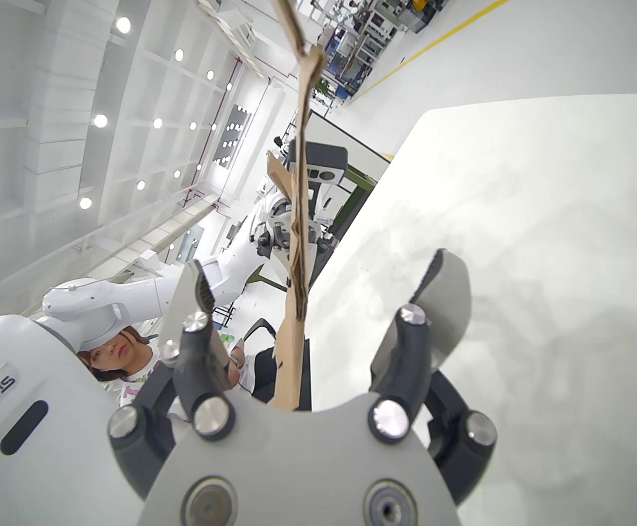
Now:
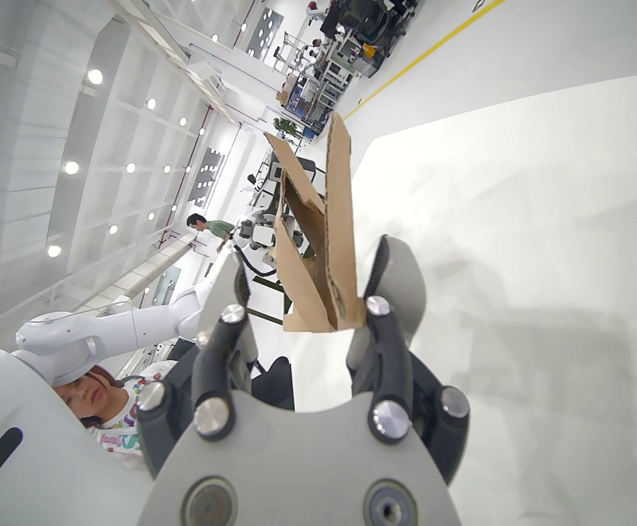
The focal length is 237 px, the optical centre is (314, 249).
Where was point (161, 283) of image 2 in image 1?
[185, 241]
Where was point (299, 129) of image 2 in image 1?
[332, 88]
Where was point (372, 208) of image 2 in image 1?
[416, 195]
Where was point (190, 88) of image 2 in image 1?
[219, 39]
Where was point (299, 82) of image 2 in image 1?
[336, 35]
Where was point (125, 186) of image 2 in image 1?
[152, 141]
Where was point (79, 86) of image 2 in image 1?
[108, 35]
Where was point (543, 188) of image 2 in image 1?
out of view
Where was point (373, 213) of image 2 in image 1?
[417, 201]
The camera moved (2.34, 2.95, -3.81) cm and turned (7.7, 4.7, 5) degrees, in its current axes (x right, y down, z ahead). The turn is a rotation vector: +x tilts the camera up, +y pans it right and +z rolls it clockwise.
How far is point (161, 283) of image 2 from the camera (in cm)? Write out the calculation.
Same point in image 1: (185, 241)
Lens distortion: small
With the camera's turn undone = (185, 241) rotated by (-7.7, -4.7, -5) degrees = (159, 286)
Disparity in y = 286 - 283 = 3 px, too small to triangulate
Estimated depth: about 550.0 cm
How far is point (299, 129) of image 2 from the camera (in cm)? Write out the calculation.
Same point in image 1: (332, 88)
Lens distortion: small
With the camera's turn undone = (332, 88) rotated by (-7.7, -4.7, -5) degrees = (300, 131)
Disparity in y = 131 - 129 = 2 px, too small to triangulate
Estimated depth: about 481.4 cm
